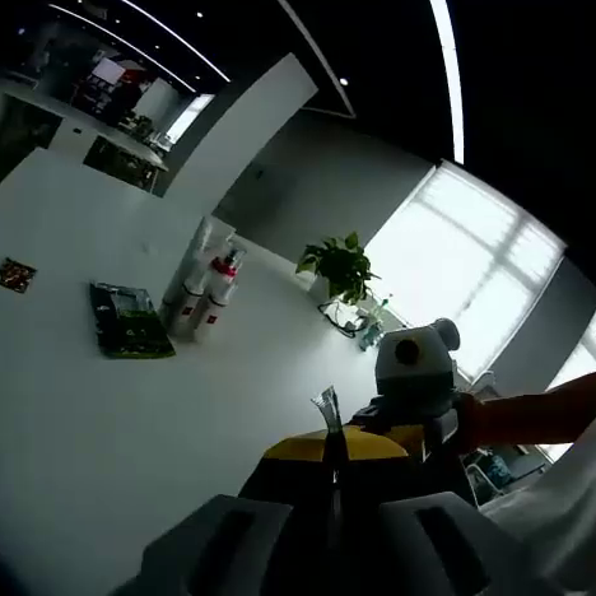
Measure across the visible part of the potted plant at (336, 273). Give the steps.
True span ≈ 34.3 cm
Opposite edges: (322, 244), (352, 304)
Apparent span = √((352 - 322)² + (304 - 244)²) = 67 px
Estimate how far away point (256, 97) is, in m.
2.095
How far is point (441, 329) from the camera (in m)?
0.252
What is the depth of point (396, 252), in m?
2.697
